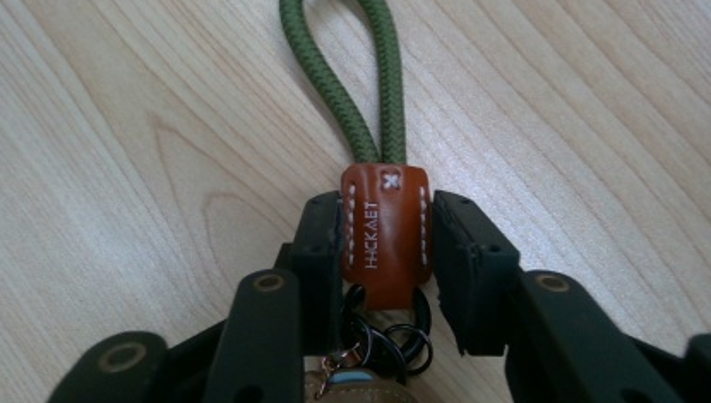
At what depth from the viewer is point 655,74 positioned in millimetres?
112

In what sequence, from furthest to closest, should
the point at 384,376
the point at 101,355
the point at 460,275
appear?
the point at 384,376
the point at 460,275
the point at 101,355

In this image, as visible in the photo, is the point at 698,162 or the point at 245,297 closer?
the point at 245,297

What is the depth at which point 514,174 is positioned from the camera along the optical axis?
112 millimetres

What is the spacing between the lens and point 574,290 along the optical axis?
0.221ft

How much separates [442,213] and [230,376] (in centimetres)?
5.6

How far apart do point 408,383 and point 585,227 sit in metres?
0.070

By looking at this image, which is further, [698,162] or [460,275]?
[698,162]

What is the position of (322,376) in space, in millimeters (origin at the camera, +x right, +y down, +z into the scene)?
(-8, 44, 93)

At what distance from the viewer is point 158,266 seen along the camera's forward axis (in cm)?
11.3

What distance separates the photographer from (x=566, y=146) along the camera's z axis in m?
0.112

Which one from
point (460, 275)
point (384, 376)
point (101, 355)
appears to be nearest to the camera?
point (101, 355)

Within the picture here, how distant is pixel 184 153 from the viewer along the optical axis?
115mm

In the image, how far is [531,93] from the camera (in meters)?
0.113

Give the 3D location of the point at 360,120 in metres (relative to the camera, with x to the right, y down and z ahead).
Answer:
(0.001, -0.023, 0.108)

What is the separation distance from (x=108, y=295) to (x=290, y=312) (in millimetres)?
83

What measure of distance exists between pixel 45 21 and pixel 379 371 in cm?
15.0

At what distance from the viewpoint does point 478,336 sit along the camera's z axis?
7.8 centimetres

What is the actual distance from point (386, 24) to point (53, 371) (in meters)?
0.145

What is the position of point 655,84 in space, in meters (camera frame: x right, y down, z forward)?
(0.091, -0.035, 0.112)

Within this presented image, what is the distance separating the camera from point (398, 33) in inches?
4.54

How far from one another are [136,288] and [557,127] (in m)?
0.137

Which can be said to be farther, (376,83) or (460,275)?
(376,83)
